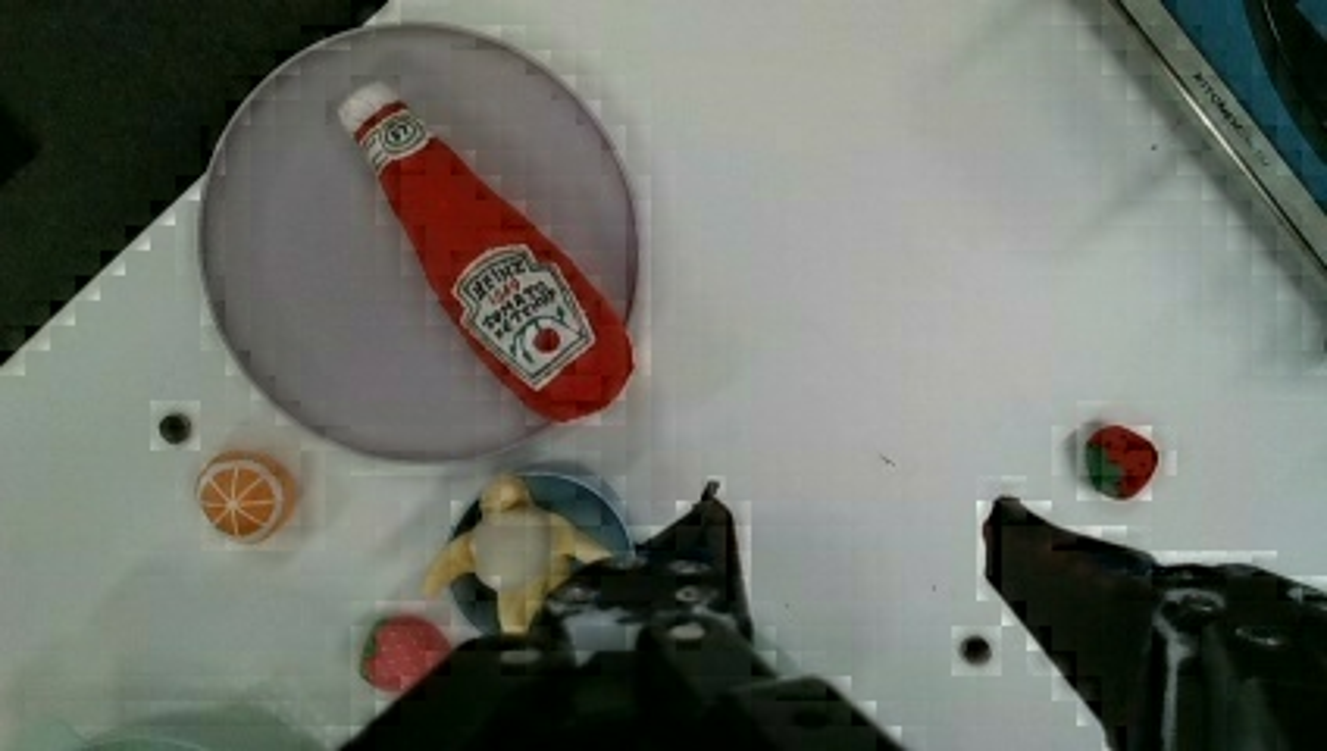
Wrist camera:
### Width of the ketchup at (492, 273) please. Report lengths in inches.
2.2 inches

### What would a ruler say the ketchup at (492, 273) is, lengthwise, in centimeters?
19.6 centimeters

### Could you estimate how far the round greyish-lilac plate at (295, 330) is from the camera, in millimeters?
537 millimeters

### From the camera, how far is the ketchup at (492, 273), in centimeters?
47.0 centimeters

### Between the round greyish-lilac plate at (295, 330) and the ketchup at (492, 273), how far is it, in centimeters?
14.1 centimeters

